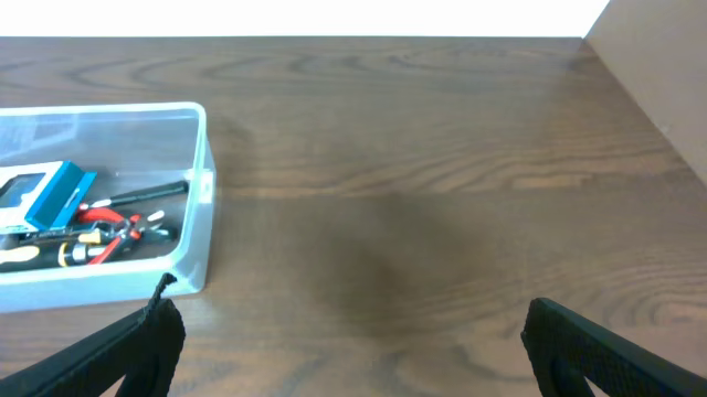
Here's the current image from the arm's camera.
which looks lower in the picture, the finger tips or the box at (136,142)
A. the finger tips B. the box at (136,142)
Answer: A. the finger tips
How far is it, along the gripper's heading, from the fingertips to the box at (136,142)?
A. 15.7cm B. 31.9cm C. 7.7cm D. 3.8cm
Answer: B. 31.9cm
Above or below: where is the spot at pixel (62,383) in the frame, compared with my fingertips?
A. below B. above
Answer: A. below
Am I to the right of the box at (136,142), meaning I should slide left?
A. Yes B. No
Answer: A. Yes
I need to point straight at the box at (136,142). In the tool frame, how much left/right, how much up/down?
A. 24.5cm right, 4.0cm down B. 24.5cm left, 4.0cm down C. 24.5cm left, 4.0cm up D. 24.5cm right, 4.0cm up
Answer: B. 24.5cm left, 4.0cm down
